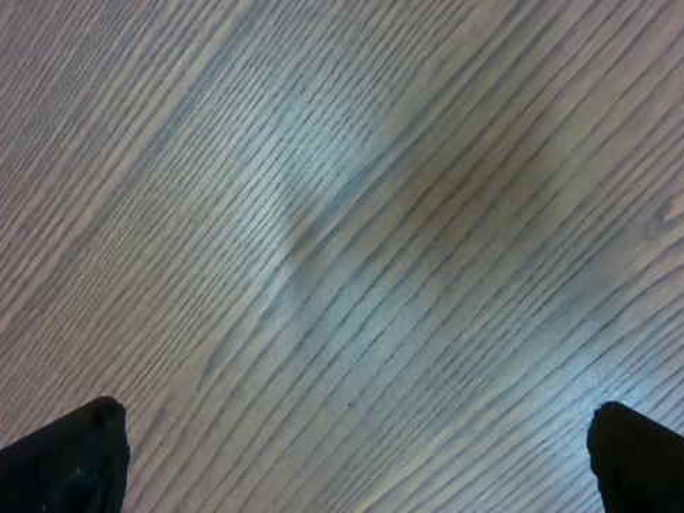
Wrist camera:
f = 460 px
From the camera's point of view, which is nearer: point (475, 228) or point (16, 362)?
point (475, 228)

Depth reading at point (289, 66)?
213 millimetres

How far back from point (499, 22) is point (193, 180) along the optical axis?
30 millimetres

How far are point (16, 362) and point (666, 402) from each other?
346 millimetres

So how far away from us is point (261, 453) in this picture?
257 millimetres

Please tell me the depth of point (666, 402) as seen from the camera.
226 millimetres

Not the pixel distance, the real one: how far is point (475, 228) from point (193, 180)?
139 millimetres

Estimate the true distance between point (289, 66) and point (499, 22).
96 millimetres

